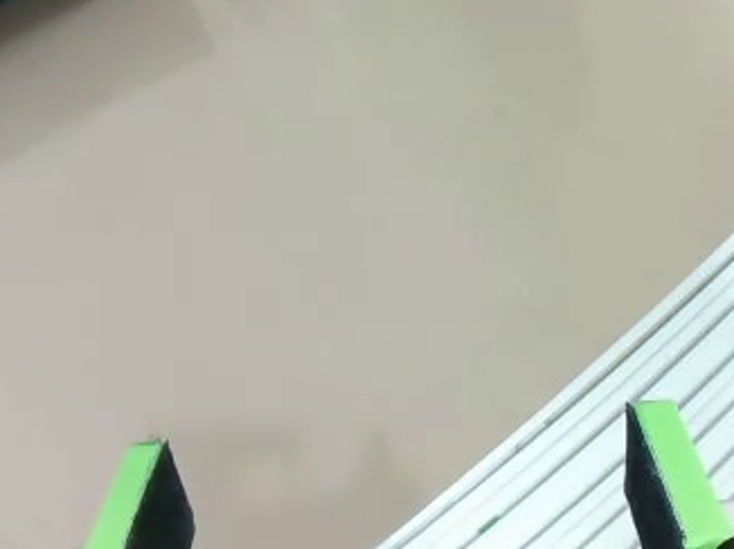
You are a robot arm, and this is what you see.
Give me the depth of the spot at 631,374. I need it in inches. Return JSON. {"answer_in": 24}
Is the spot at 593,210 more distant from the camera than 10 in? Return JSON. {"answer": true}
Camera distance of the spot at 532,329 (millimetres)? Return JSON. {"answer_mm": 468}
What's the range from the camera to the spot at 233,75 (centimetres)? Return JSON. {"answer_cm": 47}
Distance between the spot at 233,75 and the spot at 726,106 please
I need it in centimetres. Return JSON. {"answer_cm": 32}
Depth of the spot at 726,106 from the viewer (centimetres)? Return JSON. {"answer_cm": 51}
